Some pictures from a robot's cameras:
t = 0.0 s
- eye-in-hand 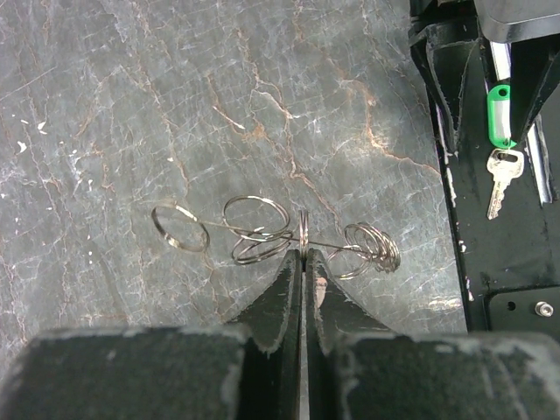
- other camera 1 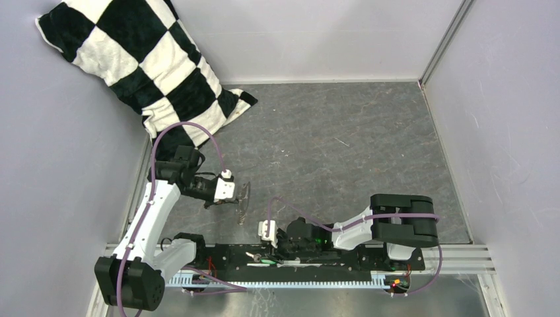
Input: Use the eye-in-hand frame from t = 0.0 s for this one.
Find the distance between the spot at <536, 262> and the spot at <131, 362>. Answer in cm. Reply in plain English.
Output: Between the spot at <536, 262> and the spot at <131, 362>, the distance is 29.4 cm.
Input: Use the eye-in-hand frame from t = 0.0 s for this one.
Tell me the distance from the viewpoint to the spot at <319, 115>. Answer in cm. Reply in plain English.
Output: The distance between the lens and the spot at <319, 115> is 29.8 cm.
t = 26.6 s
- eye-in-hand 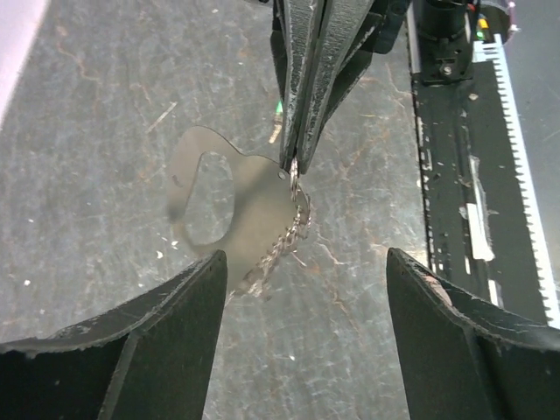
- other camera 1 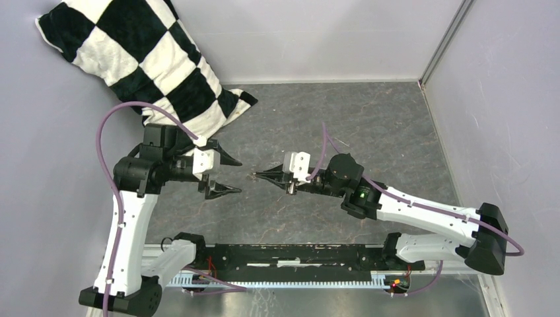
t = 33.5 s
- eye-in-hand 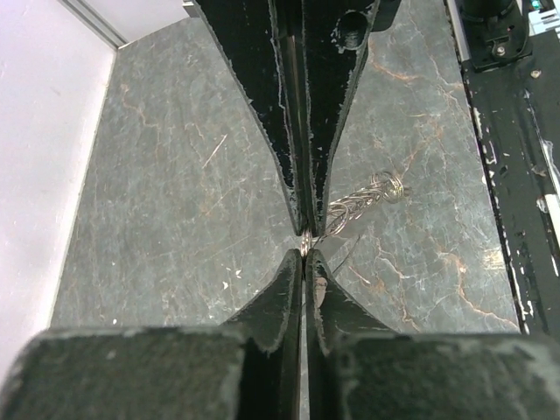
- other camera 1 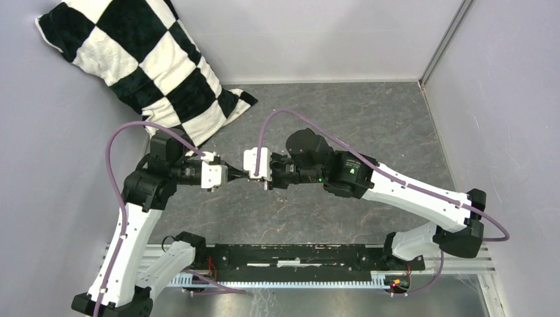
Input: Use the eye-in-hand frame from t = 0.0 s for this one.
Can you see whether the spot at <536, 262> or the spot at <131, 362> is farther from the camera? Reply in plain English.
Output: Of the two, the spot at <536, 262> and the spot at <131, 362>, the farther is the spot at <536, 262>.
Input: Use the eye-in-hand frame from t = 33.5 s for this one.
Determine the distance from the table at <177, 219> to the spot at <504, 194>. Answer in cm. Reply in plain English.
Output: The vector from the table at <177, 219> to the spot at <504, 194> has a length of 46.7 cm.
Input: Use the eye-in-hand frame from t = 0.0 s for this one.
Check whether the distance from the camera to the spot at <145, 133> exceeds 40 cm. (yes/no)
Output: no
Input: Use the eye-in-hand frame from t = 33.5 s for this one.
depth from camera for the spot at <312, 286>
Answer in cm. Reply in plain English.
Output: From where the picture was taken, the spot at <312, 286> is about 10.7 cm away.
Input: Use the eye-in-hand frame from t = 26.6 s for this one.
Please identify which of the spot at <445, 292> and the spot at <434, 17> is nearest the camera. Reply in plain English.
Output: In the depth comparison of the spot at <445, 292> and the spot at <434, 17>, the closer one is the spot at <445, 292>.
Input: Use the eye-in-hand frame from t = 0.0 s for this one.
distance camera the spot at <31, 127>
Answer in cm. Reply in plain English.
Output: The distance from the camera to the spot at <31, 127> comes out to 35.1 cm.
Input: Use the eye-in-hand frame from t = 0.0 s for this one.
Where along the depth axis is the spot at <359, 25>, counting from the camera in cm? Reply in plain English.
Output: Along the camera's viewing axis, the spot at <359, 25> is 29.9 cm out.
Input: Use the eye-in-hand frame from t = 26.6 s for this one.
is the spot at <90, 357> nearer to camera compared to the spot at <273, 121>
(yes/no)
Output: yes
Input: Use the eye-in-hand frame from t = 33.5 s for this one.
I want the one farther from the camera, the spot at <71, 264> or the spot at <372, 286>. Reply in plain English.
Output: In terms of distance to the camera, between the spot at <71, 264> and the spot at <372, 286> the larger belongs to the spot at <71, 264>.
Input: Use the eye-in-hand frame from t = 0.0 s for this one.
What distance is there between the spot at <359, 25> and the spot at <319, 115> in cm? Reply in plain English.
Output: The distance of the spot at <359, 25> from the spot at <319, 115> is about 8.0 cm.
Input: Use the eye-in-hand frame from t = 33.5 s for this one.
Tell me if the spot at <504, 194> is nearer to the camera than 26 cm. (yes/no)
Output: no
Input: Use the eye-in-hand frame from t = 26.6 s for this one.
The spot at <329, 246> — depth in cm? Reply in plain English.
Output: The picture puts the spot at <329, 246> at a depth of 47.1 cm.
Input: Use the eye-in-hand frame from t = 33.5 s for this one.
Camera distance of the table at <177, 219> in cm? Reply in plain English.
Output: Looking through the camera, the table at <177, 219> is about 61.9 cm away.
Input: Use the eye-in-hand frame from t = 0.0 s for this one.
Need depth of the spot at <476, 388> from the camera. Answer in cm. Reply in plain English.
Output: Measured from the camera, the spot at <476, 388> is 2.9 cm away.
